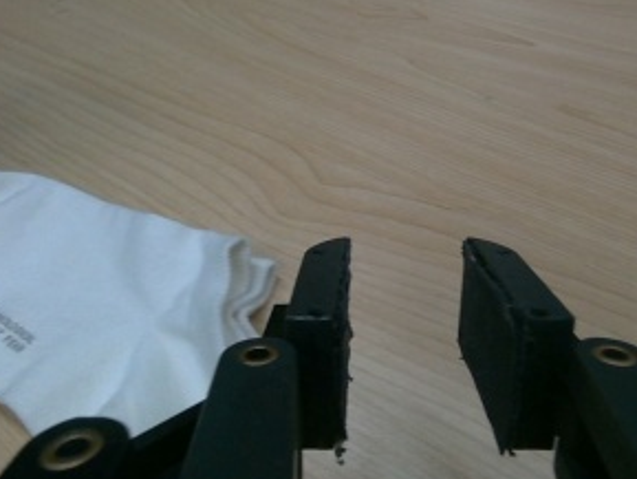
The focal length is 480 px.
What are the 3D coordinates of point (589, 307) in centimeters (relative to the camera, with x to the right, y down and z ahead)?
(9.3, 2.4, 15.6)

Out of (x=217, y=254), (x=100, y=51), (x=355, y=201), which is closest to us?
(x=217, y=254)

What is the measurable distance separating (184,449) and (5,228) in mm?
183

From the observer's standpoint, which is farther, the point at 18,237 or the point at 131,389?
the point at 18,237

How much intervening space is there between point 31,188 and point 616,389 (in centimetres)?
23.3

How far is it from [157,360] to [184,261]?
0.121 feet

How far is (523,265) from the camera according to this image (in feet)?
0.284

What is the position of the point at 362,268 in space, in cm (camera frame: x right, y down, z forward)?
(1.7, 1.1, 18.1)

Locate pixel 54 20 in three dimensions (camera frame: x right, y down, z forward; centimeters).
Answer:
(-18.6, -15.5, 36.0)

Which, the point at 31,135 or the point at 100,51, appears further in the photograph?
the point at 100,51

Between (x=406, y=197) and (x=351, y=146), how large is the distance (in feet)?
0.141

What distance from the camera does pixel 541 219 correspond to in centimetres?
18.4

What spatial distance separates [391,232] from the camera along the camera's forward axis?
0.624 feet

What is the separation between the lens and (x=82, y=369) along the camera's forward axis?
160mm

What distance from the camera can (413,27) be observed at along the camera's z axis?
297 mm

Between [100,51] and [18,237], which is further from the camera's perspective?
[100,51]

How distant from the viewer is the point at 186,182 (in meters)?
0.227

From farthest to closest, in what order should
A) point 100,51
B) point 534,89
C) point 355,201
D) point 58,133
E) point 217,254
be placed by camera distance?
1. point 100,51
2. point 58,133
3. point 534,89
4. point 355,201
5. point 217,254

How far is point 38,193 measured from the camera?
21.8 cm

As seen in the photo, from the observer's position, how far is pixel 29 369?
0.163 metres

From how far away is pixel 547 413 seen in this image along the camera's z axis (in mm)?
73

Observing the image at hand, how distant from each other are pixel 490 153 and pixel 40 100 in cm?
25.2

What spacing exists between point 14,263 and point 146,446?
0.162 metres
